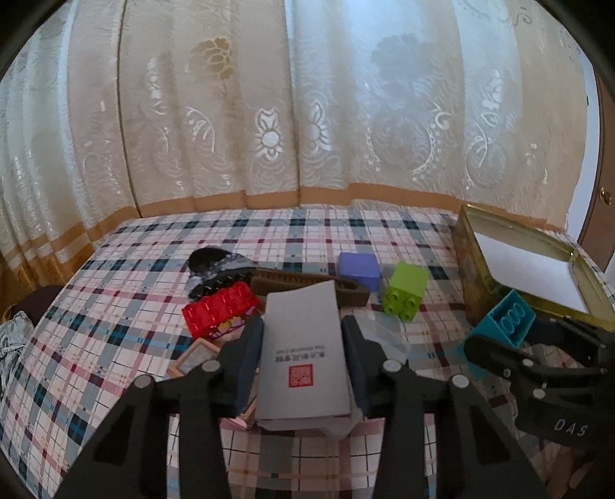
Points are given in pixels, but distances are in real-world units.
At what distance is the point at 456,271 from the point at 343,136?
0.799 ft

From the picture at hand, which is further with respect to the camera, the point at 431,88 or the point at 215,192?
the point at 215,192

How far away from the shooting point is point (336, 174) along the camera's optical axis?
0.334m

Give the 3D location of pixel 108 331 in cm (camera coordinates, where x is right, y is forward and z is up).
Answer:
(-19.6, 17.2, -7.0)

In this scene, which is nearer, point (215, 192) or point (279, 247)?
point (279, 247)

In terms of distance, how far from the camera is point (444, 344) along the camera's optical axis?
0.163 metres

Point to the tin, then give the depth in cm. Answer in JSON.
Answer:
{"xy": [477, 264], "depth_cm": 18.4}

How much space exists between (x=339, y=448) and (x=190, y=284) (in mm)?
177

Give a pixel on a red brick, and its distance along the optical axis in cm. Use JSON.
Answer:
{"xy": [221, 309], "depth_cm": 18.1}

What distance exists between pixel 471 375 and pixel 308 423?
14.6cm

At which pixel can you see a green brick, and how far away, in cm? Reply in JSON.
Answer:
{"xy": [405, 291], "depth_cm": 17.7}

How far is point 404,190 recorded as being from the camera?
14.21 inches

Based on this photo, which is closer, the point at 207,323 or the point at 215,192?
the point at 207,323

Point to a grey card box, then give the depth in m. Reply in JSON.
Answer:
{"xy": [302, 352], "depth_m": 0.103}

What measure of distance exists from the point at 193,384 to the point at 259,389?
0.035 metres

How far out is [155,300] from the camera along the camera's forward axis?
0.211 meters

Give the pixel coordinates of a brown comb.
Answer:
(307, 281)

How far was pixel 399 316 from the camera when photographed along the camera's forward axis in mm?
189

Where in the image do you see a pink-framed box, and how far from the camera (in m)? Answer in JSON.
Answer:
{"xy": [193, 354], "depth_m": 0.147}

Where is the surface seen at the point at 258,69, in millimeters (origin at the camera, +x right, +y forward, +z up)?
(-57, 233, 261)

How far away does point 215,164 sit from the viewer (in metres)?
0.336

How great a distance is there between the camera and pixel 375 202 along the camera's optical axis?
383mm

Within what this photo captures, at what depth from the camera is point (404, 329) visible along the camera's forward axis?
180 mm
